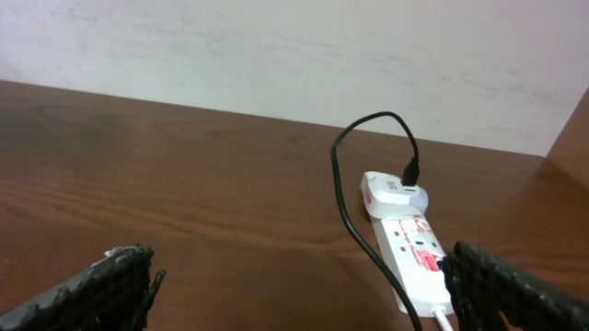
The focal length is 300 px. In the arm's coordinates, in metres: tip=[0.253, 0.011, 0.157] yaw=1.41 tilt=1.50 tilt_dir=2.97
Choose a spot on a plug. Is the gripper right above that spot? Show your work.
Plug: pixel (411, 170)
Spot straight below the gripper: below the picture
Offset right in the picture ≈ 0.148 m
Offset up in the picture ≈ 0.232 m
Picture right, in the arm's axes = (cos(yaw), sin(yaw)) = (cos(1.41), sin(1.41)) = (0.160, 0.987)
Picture up, in the arm's axes = (-sin(yaw), cos(yaw)) = (-0.987, 0.160)
Move = offset right × picture right + offset up × picture up = 0.148 × (0.160, 0.987) + 0.232 × (-0.987, 0.160) = (-0.205, 0.183) m
Goal = tip + move = (0.253, 0.011) + (-0.205, 0.183) = (0.048, 0.194) m
Distance to move = √((-0.205)² + 0.183²) = 0.275 m
Lined up (within 0.02 m)? 0.275 ≥ 0.02, so no
